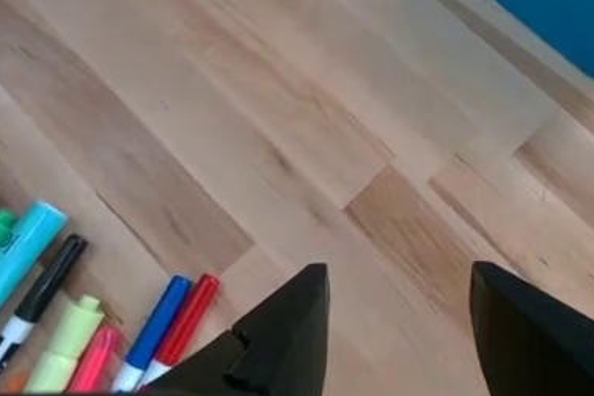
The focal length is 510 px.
Input: Determine the left-right offset of the blue marker at (10, 263) from the fingertips. Reply in plain English.
Output: The left/right displacement of the blue marker at (10, 263) relative to the tool tip is 18.4 cm to the left.
Input: What's the planar correction from the current tool axis to the red marker at (178, 338)? Reply in plain English.
Output: The horizontal and vertical correction to target the red marker at (178, 338) is 9.8 cm to the left and 10.0 cm down.
Input: What's the approach-axis offset to the red marker at (178, 338) from the fingertips? Reply in plain English.
Output: Ignoring sideways offset, the red marker at (178, 338) is ahead of the fingertips along the gripper's axis by 11.6 cm.
Input: Tell me the distance from the viewpoint to the blue marker at (10, 263). Reply in plain English.
Output: From the lens, the blue marker at (10, 263) is about 25.5 cm away.
